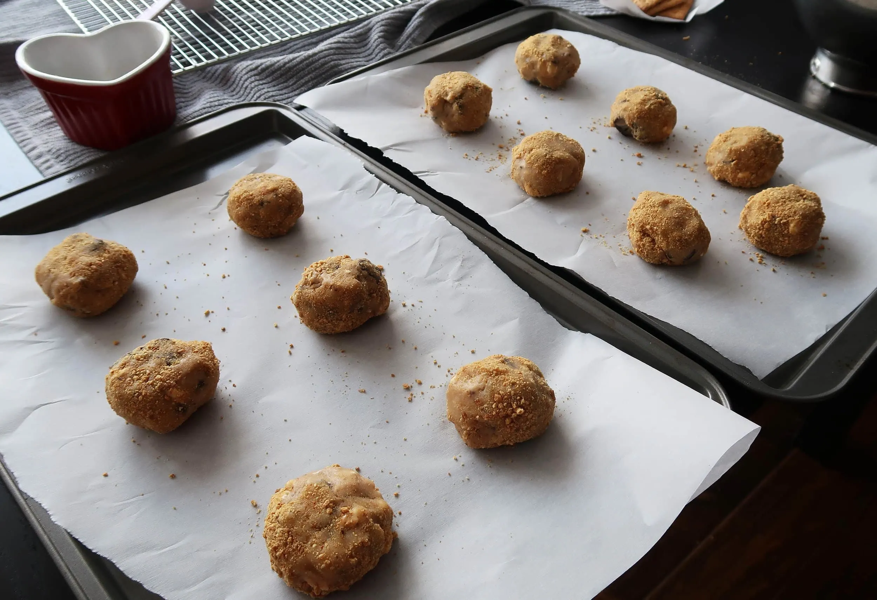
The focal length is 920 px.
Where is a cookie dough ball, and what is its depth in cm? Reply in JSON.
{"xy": [162, 382], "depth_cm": 40.3}
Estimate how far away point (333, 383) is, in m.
0.429
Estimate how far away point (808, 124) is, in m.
0.557
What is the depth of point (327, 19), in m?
0.661
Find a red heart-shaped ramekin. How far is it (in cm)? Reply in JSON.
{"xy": [104, 81], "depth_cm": 53.4}
